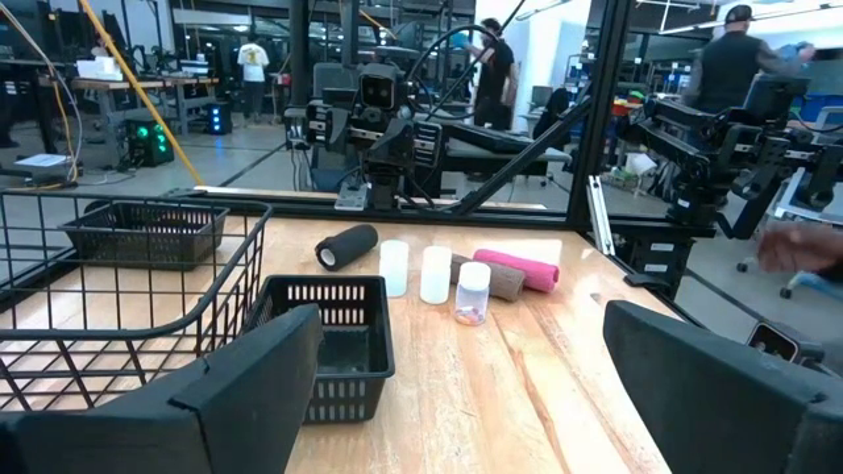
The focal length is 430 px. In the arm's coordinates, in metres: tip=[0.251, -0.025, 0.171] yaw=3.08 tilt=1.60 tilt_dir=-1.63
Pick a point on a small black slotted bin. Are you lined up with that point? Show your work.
Small black slotted bin: pixel (352, 400)
Going straight down, the gripper lands: below the picture
Gap right in the picture ≈ -0.050 m
Gap up in the picture ≈ 0.149 m
Picture right, in the arm's axes = (cos(yaw), sin(yaw)) = (cos(3.08), sin(3.08)) = (-0.998, 0.062)
Picture up, in the arm's axes = (-sin(yaw), cos(yaw)) = (-0.062, -0.998)
Move = gap right × picture right + gap up × picture up = -0.050 × (-0.998, 0.062) + 0.149 × (-0.062, -0.998) = (0.041, -0.152) m
Goal = tip + move = (0.251, -0.025) + (0.041, -0.152) = (0.292, -0.177) m
Length of the move = √(0.041² + (-0.152)²) = 0.157 m
Lined up (within 0.02 m)? 0.157 ≥ 0.02, so no
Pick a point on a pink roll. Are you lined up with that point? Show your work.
Pink roll: pixel (543, 274)
Going straight down, the gripper lands: below the picture
Gap right in the picture ≈ 0.145 m
Gap up in the picture ≈ 0.392 m
Picture right, in the arm's axes = (cos(yaw), sin(yaw)) = (cos(3.08), sin(3.08)) = (-0.998, 0.062)
Picture up, in the arm's axes = (-sin(yaw), cos(yaw)) = (-0.062, -0.998)
Move = gap right × picture right + gap up × picture up = 0.145 × (-0.998, 0.062) + 0.392 × (-0.062, -0.998) = (-0.169, -0.382) m
Goal = tip + move = (0.251, -0.025) + (-0.169, -0.382) = (0.082, -0.407) m
Length of the move = √((-0.169)² + (-0.382)²) = 0.418 m
Lined up (within 0.02 m)? 0.418 ≥ 0.02, so no
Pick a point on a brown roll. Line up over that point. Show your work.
Brown roll: pixel (507, 277)
Going straight down, the gripper lands: below the picture
Gap right in the picture ≈ 0.097 m
Gap up in the picture ≈ 0.373 m
Picture right, in the arm's axes = (cos(yaw), sin(yaw)) = (cos(3.08), sin(3.08)) = (-0.998, 0.062)
Picture up, in the arm's axes = (-sin(yaw), cos(yaw)) = (-0.062, -0.998)
Move = gap right × picture right + gap up × picture up = 0.097 × (-0.998, 0.062) + 0.373 × (-0.062, -0.998) = (-0.120, -0.366) m
Goal = tip + move = (0.251, -0.025) + (-0.120, -0.366) = (0.131, -0.391) m
Length of the move = √((-0.120)² + (-0.366)²) = 0.385 m
Lined up before the move (within 0.02 m)? 0.385 ≥ 0.02, so no
